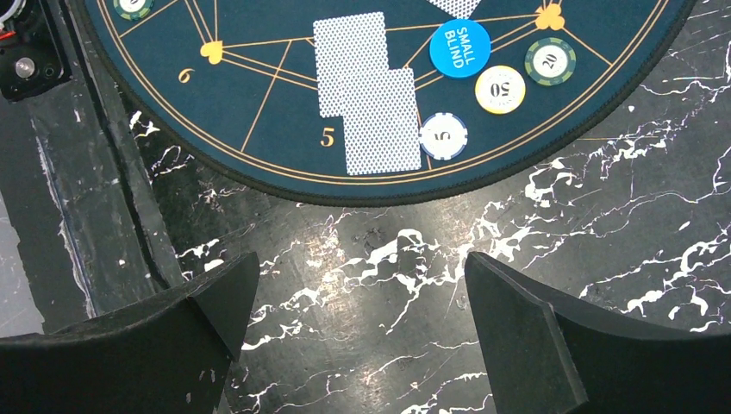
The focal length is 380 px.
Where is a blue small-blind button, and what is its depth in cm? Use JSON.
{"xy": [459, 48], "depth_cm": 30.9}
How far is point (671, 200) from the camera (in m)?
0.296
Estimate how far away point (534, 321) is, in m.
0.089
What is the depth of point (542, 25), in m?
0.307
